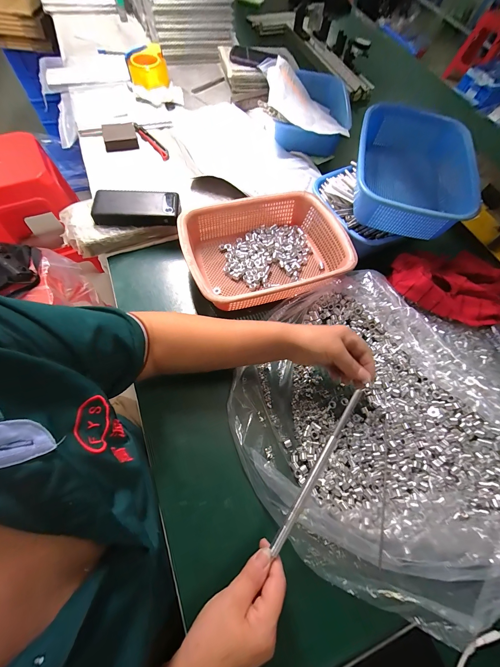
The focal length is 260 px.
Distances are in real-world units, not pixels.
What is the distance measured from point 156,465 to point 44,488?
0.228 metres

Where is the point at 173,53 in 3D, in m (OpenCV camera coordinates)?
(-0.239, -0.870, 0.832)

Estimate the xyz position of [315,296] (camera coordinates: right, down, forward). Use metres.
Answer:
(0.122, -0.069, 0.493)

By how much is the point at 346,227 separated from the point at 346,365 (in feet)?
0.956

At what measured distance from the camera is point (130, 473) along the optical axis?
23.2 cm

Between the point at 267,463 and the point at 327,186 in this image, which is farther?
the point at 327,186

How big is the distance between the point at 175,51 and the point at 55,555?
1.218 m

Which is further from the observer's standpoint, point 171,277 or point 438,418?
point 171,277

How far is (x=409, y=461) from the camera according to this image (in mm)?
386

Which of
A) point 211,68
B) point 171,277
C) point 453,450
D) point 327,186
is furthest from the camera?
point 211,68

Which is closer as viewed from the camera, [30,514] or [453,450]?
[30,514]

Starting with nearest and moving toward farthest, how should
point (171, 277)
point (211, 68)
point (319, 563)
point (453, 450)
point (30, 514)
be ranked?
point (30, 514)
point (319, 563)
point (453, 450)
point (171, 277)
point (211, 68)

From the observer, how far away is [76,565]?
17.9cm

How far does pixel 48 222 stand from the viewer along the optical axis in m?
1.328

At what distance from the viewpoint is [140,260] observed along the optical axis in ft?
1.719

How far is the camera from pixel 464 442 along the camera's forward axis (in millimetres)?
385

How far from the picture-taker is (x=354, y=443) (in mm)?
392

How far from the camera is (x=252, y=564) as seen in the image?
11.18 inches

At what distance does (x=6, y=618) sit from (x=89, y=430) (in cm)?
11.0

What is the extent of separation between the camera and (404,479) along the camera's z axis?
1.230 feet

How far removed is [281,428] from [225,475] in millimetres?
104

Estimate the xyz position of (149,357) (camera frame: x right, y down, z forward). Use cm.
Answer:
(-13.0, 3.1, 34.1)

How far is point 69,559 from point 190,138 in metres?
0.942
